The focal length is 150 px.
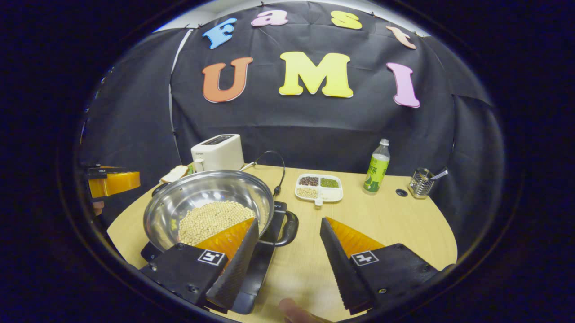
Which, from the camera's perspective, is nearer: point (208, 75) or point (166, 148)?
point (208, 75)

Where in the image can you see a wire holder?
(421, 182)

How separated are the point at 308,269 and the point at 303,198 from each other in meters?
0.24

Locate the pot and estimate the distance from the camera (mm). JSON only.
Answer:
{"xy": [202, 193], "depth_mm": 338}

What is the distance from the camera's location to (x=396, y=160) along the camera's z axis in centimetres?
64.6

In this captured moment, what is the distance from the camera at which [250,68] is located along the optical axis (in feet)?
1.85

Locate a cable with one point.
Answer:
(284, 172)

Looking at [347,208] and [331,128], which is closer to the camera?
[347,208]

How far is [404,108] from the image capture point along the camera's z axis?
1.730 ft

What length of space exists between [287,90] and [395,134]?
61.2cm

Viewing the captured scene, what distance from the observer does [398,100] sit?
518 mm

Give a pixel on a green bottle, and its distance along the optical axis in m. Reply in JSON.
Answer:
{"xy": [378, 168], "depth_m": 0.398}

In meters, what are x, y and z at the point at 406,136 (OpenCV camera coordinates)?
(0.648, -0.178, 0.584)

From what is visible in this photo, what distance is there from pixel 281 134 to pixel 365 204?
51.7cm

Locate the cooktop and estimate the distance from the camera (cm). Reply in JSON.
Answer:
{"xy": [263, 258], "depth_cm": 18.6}

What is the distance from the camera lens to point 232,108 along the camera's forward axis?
0.67 m

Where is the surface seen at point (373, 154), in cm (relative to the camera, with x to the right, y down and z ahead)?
(27.8, -3.7, 40.9)

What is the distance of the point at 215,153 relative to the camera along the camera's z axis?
1.419 ft

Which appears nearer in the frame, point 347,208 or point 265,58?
point 347,208

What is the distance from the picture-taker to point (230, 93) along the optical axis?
62.8 centimetres

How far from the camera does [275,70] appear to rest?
566 millimetres

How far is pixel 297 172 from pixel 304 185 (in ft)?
0.45
